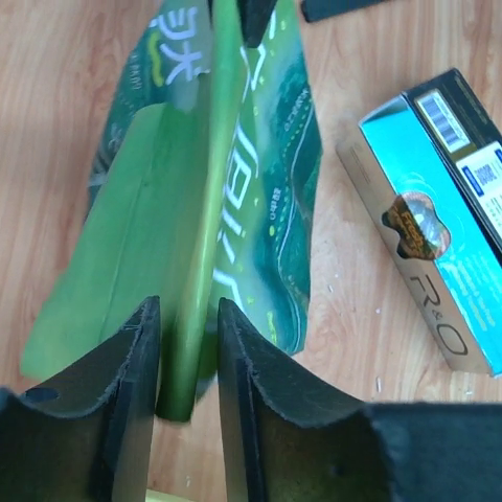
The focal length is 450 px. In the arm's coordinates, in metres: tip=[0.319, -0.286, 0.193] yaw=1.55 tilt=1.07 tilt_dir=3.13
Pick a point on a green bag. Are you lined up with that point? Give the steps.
Green bag: pixel (195, 237)
Going straight down, the gripper lands at: (187, 308)
Error right in the picture ~ 0.002 m
Error up in the picture ~ 0.020 m
Picture right, in the arm's axes = (cos(yaw), sin(yaw)) = (cos(1.55), sin(1.55)) = (0.021, 1.000)
Picture up, in the arm's axes = (-sin(yaw), cos(yaw)) = (-1.000, 0.021)
Move = error right * picture right + error up * picture up = 0.002 * (0.021, 1.000) + 0.020 * (-1.000, 0.021) = (-0.020, 0.002) m
Goal = tip + move = (0.319, -0.286) + (-0.020, 0.002) = (0.299, -0.284) m
Length of the move = sqrt((-0.020)**2 + 0.002**2) = 0.02010 m
Lined up (within 0.02 m)? 0.02010 >= 0.02, so no
